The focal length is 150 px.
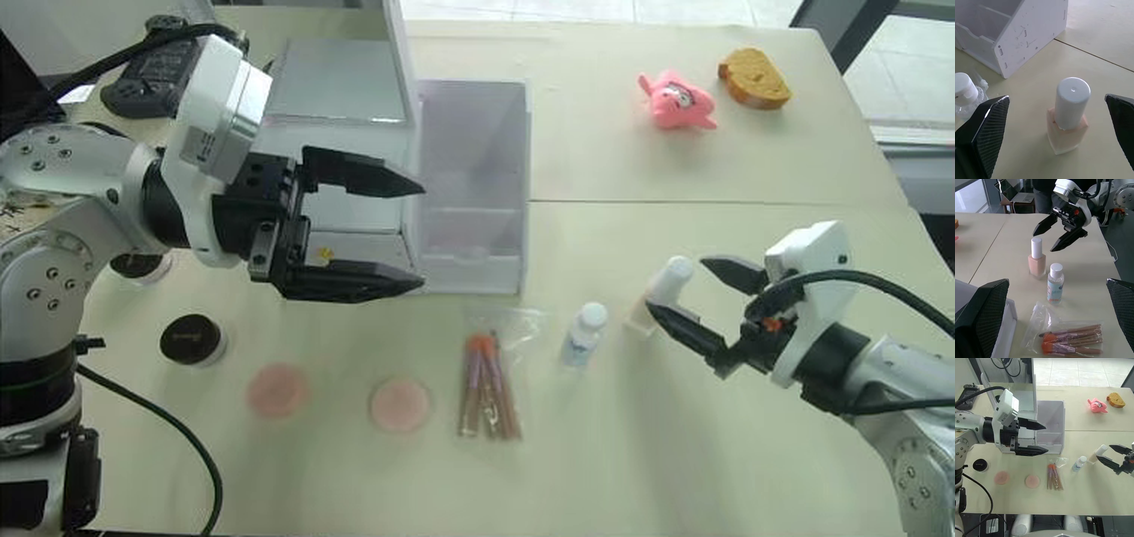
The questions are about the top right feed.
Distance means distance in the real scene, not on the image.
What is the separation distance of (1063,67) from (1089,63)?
0.048 meters

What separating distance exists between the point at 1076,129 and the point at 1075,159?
0.188 ft

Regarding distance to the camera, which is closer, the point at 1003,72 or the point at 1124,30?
the point at 1003,72

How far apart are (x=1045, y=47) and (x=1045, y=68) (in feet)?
0.204

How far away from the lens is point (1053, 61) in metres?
0.274

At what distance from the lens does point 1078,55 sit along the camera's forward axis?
28.1 centimetres

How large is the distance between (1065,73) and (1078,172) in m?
0.151

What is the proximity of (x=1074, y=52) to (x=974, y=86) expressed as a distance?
0.699 feet

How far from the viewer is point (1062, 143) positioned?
146 mm

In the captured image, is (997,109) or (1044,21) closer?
(997,109)

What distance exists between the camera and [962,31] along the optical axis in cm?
23.9

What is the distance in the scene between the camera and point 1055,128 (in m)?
0.134

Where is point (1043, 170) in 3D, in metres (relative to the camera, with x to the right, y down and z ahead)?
(-0.001, 0.089, 0.161)

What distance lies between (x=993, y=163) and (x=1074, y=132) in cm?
7.9

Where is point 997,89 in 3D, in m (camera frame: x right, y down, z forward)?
(-0.076, 0.000, 0.236)

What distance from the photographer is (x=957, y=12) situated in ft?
0.786

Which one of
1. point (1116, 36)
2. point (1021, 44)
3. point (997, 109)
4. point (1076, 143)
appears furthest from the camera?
point (1116, 36)

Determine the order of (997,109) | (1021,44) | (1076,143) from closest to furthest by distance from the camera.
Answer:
(997,109)
(1076,143)
(1021,44)

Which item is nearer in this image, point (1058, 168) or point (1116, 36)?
point (1058, 168)

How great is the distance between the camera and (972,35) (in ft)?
0.758

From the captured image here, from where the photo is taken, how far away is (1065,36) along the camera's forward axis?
1.052ft

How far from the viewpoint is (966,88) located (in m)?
0.115

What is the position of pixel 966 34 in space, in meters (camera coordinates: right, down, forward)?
(-0.128, -0.091, 0.237)
